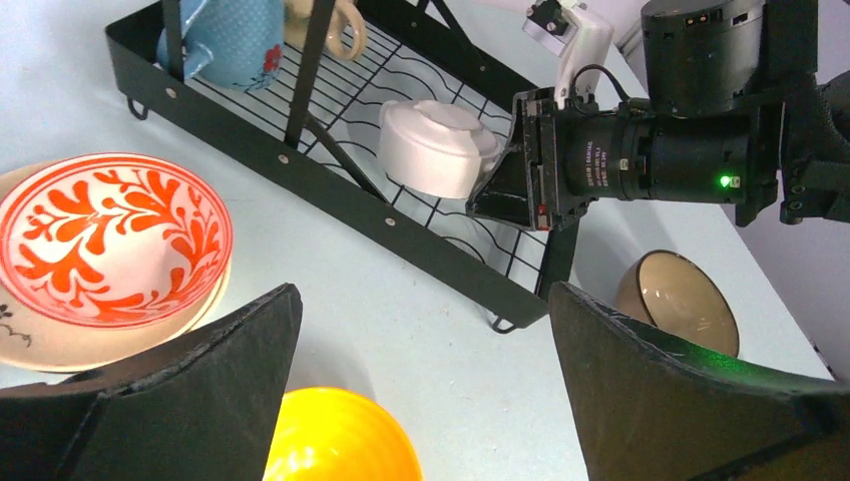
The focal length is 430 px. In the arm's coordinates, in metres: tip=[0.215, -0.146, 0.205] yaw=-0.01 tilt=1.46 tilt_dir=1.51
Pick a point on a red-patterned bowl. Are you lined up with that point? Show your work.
Red-patterned bowl: pixel (116, 229)
Where the gripper would land if it went straight down: (328, 391)
Offset right in the image ≈ -0.149 m
Offset up in the image ≈ 0.095 m
Image right, in the arm's axes = (cos(yaw), sin(yaw)) = (cos(-0.01), sin(-0.01)) = (1.000, -0.010)
Image up, in the arm's axes = (-sin(yaw), cos(yaw)) = (0.010, 1.000)
Move = offset right * image right + offset up * image up = -0.149 * (1.000, -0.010) + 0.095 * (0.010, 1.000) = (-0.148, 0.096) m
Target = tip + move = (0.215, -0.146) + (-0.148, 0.096) = (0.067, -0.050) m
Length of the move = sqrt((-0.148)^2 + 0.096^2) = 0.176 m
Lined up (within 0.02 m)? 0.176 >= 0.02, so no
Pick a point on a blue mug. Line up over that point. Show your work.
Blue mug: pixel (232, 29)
Where the gripper would land if it went straight down: (328, 391)
Offset right in the image ≈ -0.117 m
Offset up in the image ≈ 0.260 m
Image right, in the arm's axes = (cos(yaw), sin(yaw)) = (cos(-0.01), sin(-0.01)) = (1.000, -0.010)
Image up, in the arm's axes = (-sin(yaw), cos(yaw)) = (0.010, 1.000)
Move = offset right * image right + offset up * image up = -0.117 * (1.000, -0.010) + 0.260 * (0.010, 1.000) = (-0.114, 0.261) m
Target = tip + move = (0.215, -0.146) + (-0.114, 0.261) = (0.101, 0.115) m
Length of the move = sqrt((-0.114)^2 + 0.261^2) = 0.285 m
Lined up to begin with (within 0.02 m)? 0.285 >= 0.02, so no
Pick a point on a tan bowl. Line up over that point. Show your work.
Tan bowl: pixel (668, 295)
Where the gripper would land if it went straight down: (328, 391)
Offset right in the image ≈ 0.362 m
Offset up in the image ≈ 0.138 m
Image right, in the arm's axes = (cos(yaw), sin(yaw)) = (cos(-0.01), sin(-0.01)) = (1.000, -0.010)
Image up, in the arm's axes = (-sin(yaw), cos(yaw)) = (0.010, 1.000)
Move = offset right * image right + offset up * image up = 0.362 * (1.000, -0.010) + 0.138 * (0.010, 1.000) = (0.363, 0.134) m
Target = tip + move = (0.215, -0.146) + (0.363, 0.134) = (0.578, -0.012) m
Length of the move = sqrt(0.363^2 + 0.134^2) = 0.387 m
Lined up to begin with (within 0.02 m)? 0.387 >= 0.02, so no
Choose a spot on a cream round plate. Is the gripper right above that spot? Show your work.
Cream round plate: pixel (45, 345)
Where the gripper would land if it went straight down: (328, 391)
Offset right in the image ≈ -0.161 m
Offset up in the image ≈ 0.018 m
Image right, in the arm's axes = (cos(yaw), sin(yaw)) = (cos(-0.01), sin(-0.01)) = (1.000, -0.010)
Image up, in the arm's axes = (-sin(yaw), cos(yaw)) = (0.010, 1.000)
Move = offset right * image right + offset up * image up = -0.161 * (1.000, -0.010) + 0.018 * (0.010, 1.000) = (-0.161, 0.020) m
Target = tip + move = (0.215, -0.146) + (-0.161, 0.020) = (0.054, -0.126) m
Length of the move = sqrt((-0.161)^2 + 0.020^2) = 0.162 m
Lined up (within 0.02 m)? 0.162 >= 0.02, so no
